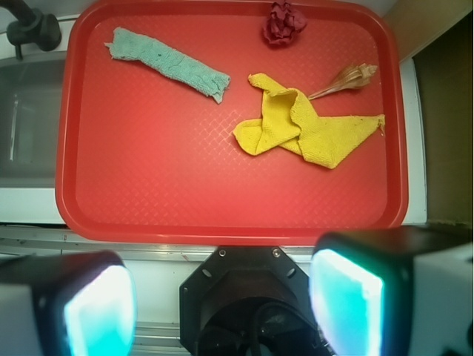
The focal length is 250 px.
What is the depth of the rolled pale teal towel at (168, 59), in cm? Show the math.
Actual size ≈ 3.6 cm
Edges: (162, 74), (173, 48)
Size in pixels = √((173 − 162)² + (74 − 48)²) = 28 px
Distance = focal length × actual size ÷ size in pixels = 250 × 3.6 ÷ 28 = 32.1 cm
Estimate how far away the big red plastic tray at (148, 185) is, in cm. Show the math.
Actual size ≈ 41.0 cm
Edges: (61, 123), (404, 123)
Size in pixels = 404 − 61 = 343 px
Distance = focal length × actual size ÷ size in pixels = 250 × 41.0 ÷ 343 = 29.9 cm
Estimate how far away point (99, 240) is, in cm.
27.5
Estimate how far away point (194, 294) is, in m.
0.261
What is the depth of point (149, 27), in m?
0.302
